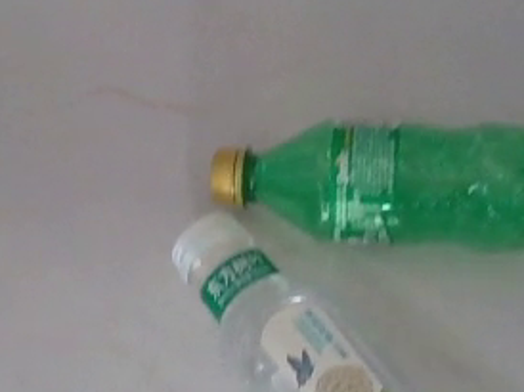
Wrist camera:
[request] How far does the camera sit from pixel [167, 136]? I need it in centimeters. Just the number.
[reply] 45.4
[request] what depth is pixel [293, 54] at
I need it in centimeters. Just the number.
[reply] 47.2
[request] Relative to the camera, is pixel [328, 12] farther off than pixel [283, 242]? True or false?
[reply] true
[request] is pixel [417, 203] more distant from the lens than pixel [127, 10]
True or false?
[reply] false
[request] From the camera, how far is pixel [321, 222]? I need it in centimeters. Just the number.
[reply] 37.8
[request] what is distance between pixel [293, 54] and pixel [127, 10]
I need it in centimeters. Just the number.
[reply] 12.0
[request] Roughly how far is pixel [321, 222] from pixel [328, 12] in the actual scene? I need it in centimeters. Just the number.
[reply] 16.5
